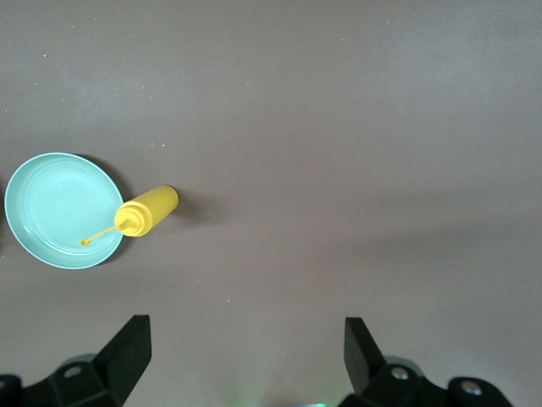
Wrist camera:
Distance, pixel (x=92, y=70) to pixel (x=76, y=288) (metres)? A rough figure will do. 0.38
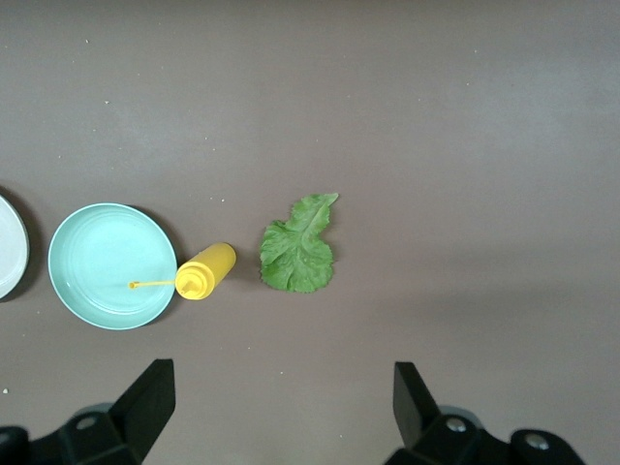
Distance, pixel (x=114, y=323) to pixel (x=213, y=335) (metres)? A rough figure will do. 0.15
